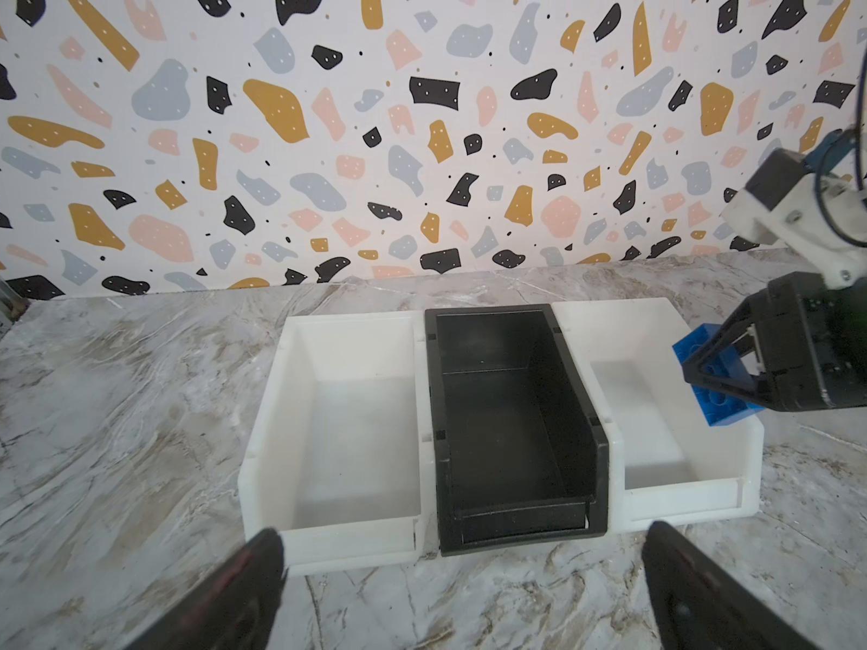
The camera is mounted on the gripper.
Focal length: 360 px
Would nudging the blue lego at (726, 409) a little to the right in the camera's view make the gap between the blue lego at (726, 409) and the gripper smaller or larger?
Larger.
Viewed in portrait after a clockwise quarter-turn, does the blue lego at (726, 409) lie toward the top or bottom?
Bottom.
